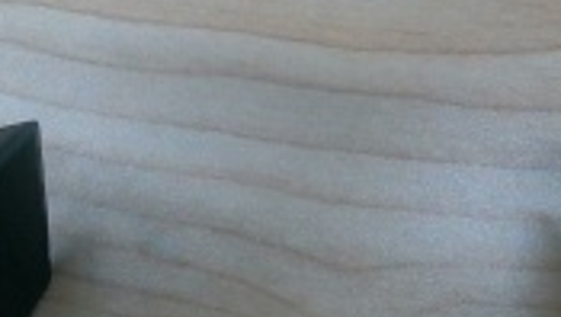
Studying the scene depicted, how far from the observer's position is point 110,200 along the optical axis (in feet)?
0.354

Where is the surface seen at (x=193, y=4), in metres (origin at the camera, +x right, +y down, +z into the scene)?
(-0.016, -0.028, 0.124)

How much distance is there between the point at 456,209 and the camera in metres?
0.110

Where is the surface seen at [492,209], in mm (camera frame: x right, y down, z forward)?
(33, 8, 110)

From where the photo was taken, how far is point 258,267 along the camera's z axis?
0.105m

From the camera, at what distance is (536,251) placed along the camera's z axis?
0.107m

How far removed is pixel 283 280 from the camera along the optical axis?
0.341ft

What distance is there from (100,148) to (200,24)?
29mm

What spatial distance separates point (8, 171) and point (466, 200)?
0.068 meters

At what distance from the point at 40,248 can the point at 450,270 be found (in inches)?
2.31

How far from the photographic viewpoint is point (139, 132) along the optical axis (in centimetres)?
11.3

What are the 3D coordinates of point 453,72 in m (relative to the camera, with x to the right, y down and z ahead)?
(0.029, -0.015, 0.120)

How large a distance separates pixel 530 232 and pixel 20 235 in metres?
0.074

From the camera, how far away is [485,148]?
11.4 centimetres

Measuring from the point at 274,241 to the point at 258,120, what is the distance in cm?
2.1

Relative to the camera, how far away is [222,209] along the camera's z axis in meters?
0.108

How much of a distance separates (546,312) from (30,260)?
0.238 feet

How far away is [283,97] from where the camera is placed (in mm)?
117
